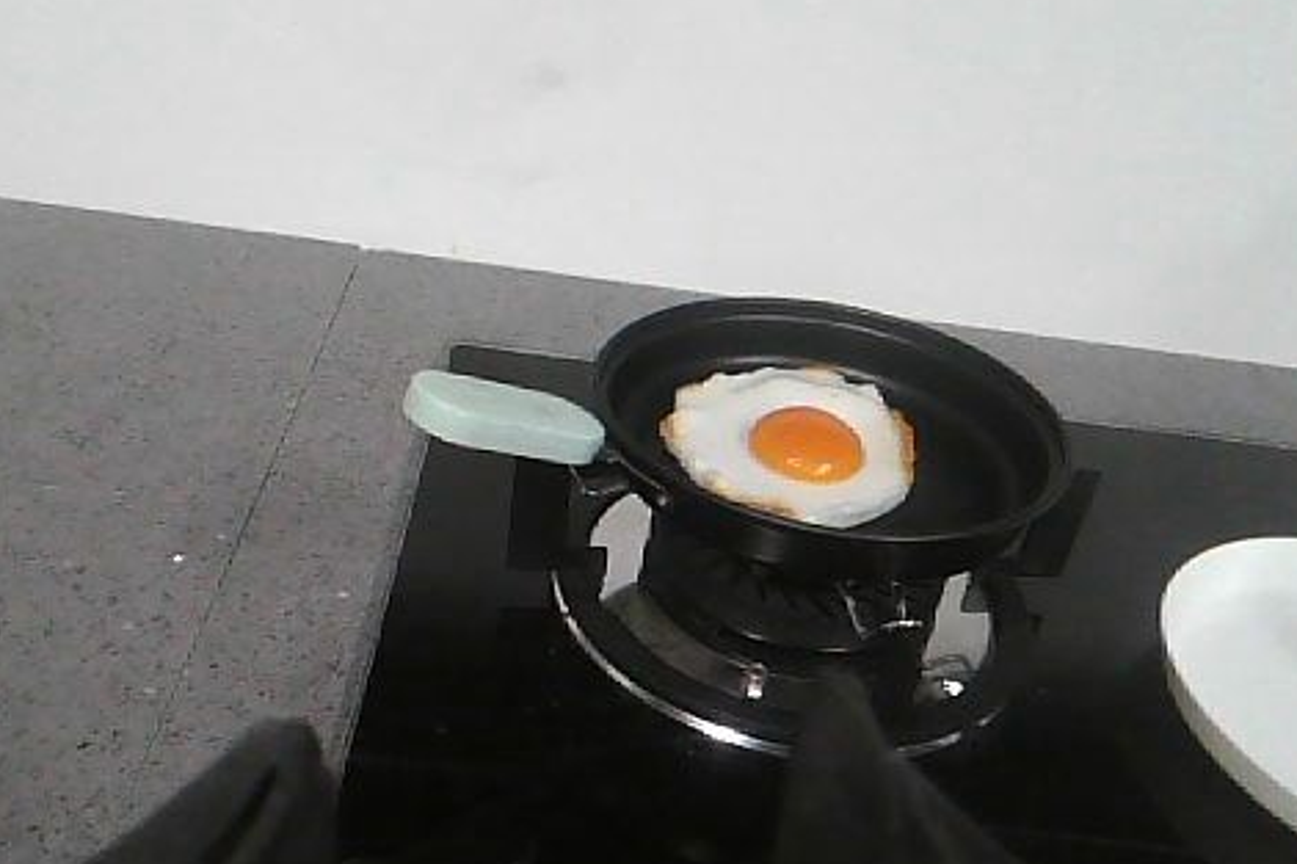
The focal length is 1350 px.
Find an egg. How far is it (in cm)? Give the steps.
Pixel: (801, 443)
Opposite edges: (675, 404), (911, 472)
Apparent size = √((911 − 675)² + (472 − 404)²) = 246 px
Real size ≈ 8.6 cm
Distance from the camera = focal length × real size / apparent size = 1350 × 8.6 / 246 = 47.2 cm
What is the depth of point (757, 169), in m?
0.698
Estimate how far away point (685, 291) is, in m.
0.738
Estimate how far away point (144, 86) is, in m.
0.685
